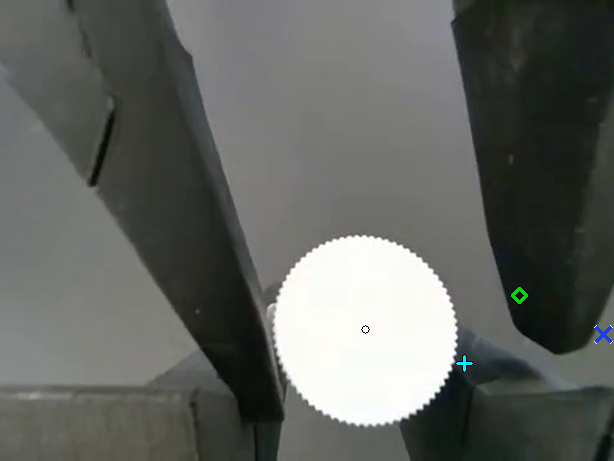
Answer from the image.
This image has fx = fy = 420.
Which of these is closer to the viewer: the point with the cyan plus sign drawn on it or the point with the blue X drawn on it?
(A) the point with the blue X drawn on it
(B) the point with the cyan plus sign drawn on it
(B) the point with the cyan plus sign drawn on it
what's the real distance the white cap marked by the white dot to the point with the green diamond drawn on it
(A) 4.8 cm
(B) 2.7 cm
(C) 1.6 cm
(B) 2.7 cm
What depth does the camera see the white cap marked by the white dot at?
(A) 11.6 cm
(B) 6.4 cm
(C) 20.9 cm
(B) 6.4 cm
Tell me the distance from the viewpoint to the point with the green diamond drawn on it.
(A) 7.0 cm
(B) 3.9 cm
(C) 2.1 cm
(A) 7.0 cm
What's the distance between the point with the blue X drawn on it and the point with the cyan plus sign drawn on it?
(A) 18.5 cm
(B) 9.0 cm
(A) 18.5 cm
